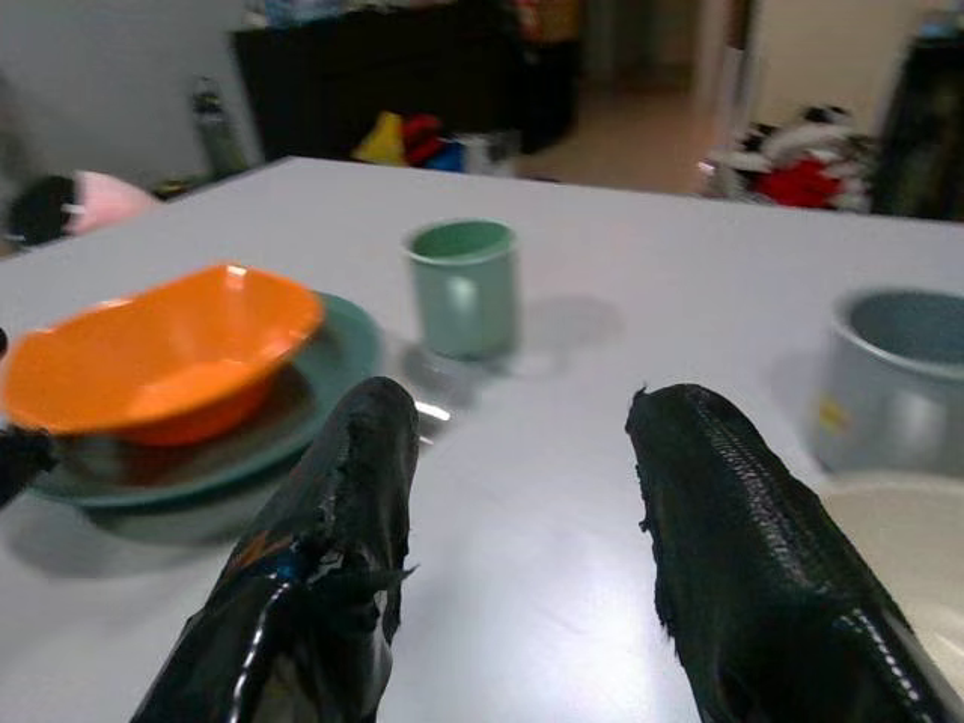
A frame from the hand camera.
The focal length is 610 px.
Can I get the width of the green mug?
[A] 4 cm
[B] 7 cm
B

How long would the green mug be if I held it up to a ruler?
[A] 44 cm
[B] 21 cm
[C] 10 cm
C

